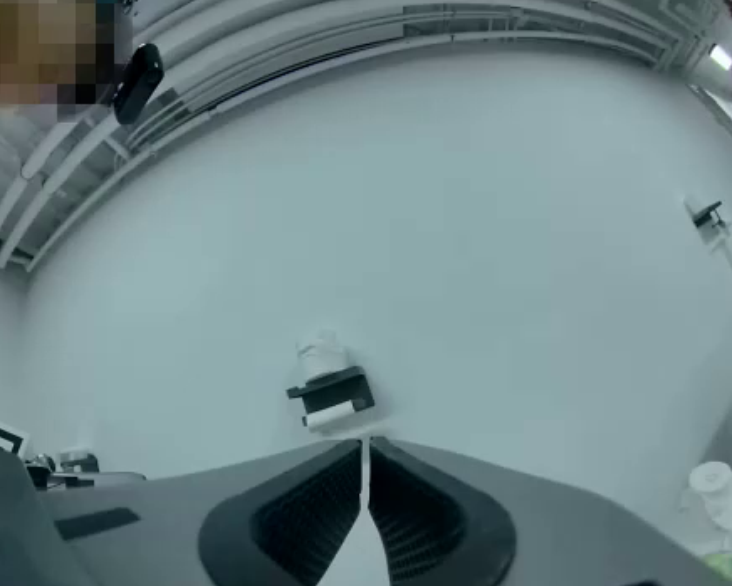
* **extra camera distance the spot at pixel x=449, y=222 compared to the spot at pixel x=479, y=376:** 16.6cm
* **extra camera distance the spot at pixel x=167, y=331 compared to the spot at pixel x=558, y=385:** 23.2cm
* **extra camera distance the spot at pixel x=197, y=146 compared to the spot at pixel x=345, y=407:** 65.4cm
